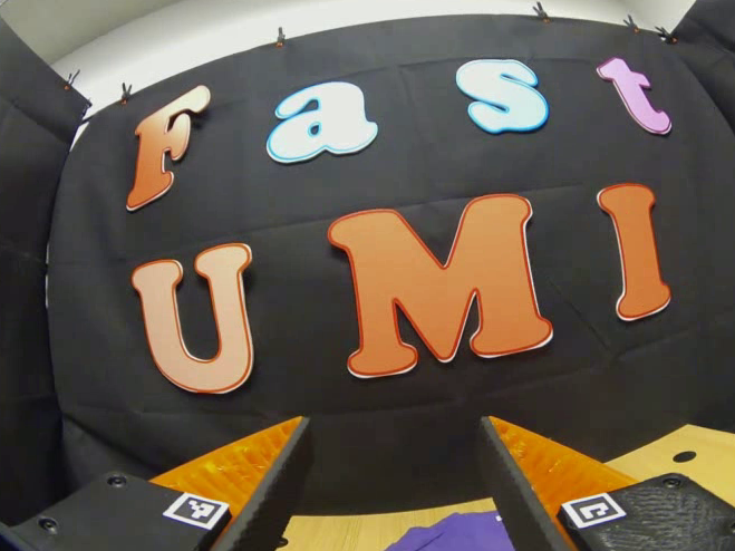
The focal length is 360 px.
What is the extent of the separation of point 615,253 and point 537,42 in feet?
2.115

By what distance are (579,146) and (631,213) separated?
0.642 ft

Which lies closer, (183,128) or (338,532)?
(338,532)

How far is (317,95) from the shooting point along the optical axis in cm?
69.1

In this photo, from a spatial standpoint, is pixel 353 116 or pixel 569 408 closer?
pixel 569 408

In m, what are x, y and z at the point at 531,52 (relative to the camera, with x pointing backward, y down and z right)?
(-0.653, -0.632, 0.398)

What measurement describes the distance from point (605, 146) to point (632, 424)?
693 mm

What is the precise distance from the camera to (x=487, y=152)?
2.048 ft

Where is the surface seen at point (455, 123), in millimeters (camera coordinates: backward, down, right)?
(-643, -349, 174)

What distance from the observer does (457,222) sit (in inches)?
24.25

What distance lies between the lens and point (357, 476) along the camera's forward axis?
0.598 m

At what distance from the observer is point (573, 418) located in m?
0.559

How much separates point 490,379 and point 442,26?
928 mm

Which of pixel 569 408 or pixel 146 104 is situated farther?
pixel 146 104

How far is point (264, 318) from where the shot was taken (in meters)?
0.630

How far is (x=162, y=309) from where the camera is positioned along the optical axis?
649mm

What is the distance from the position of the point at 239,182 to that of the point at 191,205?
4.77 inches

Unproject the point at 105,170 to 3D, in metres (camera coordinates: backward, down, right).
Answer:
(-0.730, -0.314, -0.715)

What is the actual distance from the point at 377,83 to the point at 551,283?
58.9 cm

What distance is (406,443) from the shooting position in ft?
1.950

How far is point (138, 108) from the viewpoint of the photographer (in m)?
0.753
